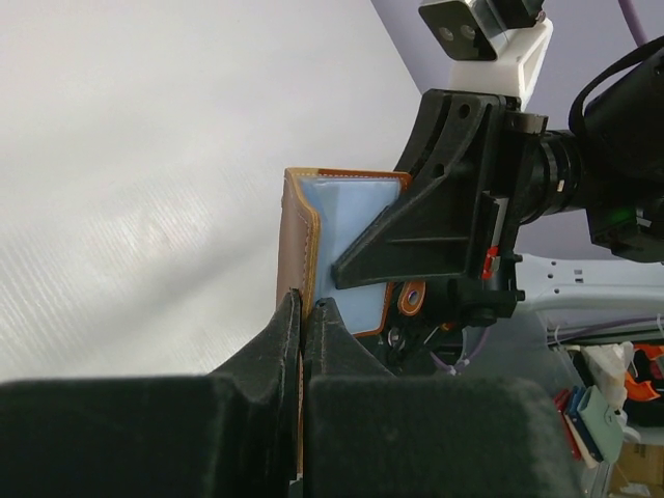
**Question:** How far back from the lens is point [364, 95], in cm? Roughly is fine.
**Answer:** 64 cm

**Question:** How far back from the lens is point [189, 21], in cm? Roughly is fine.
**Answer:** 47 cm

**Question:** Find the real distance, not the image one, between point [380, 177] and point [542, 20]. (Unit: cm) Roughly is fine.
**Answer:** 11 cm

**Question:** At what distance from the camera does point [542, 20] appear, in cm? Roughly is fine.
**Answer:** 21 cm

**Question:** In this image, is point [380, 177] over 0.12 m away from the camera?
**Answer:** yes

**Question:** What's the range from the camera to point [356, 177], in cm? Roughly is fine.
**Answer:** 21 cm

